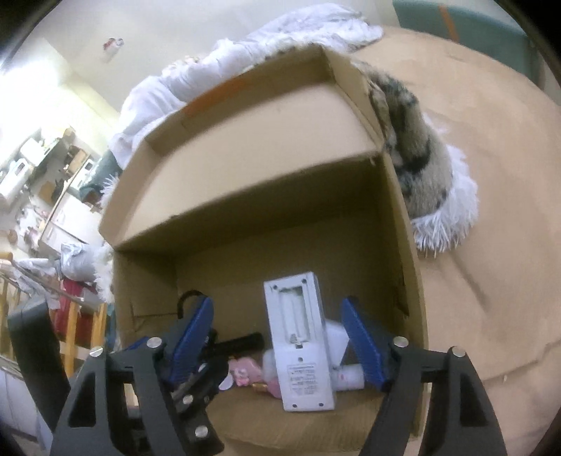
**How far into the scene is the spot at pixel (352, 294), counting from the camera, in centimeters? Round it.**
around 19 centimeters

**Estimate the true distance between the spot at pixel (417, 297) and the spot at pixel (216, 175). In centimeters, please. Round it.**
around 16 centimeters

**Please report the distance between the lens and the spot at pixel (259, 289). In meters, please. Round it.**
around 0.23 meters

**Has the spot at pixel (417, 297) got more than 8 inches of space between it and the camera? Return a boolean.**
false

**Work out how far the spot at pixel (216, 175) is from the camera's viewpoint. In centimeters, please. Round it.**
around 16 centimeters

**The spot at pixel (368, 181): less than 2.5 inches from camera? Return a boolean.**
false

